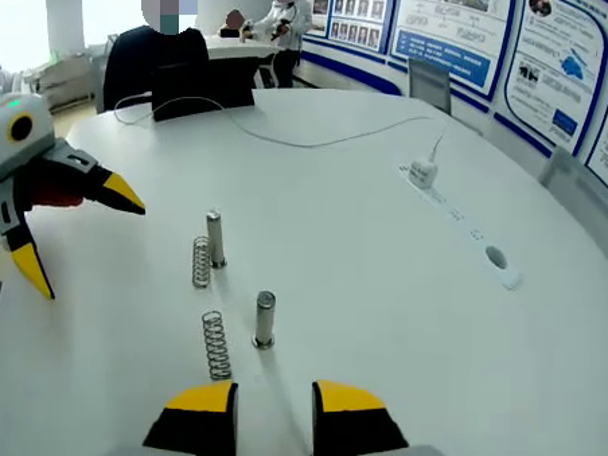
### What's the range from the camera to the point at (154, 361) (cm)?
16.9 centimetres.

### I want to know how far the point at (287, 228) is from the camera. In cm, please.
Its depth is about 29.8 centimetres.

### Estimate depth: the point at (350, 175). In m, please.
Its depth is about 0.402 metres.

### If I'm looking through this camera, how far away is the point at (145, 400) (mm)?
Looks like 145 millimetres.

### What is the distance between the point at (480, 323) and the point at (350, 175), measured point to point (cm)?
Roughly 26.3 centimetres in a straight line.

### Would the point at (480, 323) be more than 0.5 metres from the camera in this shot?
No

